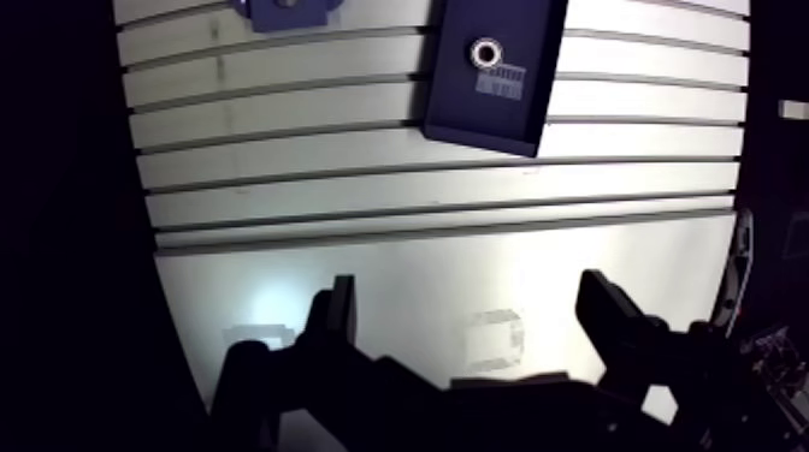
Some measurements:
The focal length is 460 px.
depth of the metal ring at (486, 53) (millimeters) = 449
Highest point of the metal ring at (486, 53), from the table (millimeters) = 22
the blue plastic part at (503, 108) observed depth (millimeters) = 475
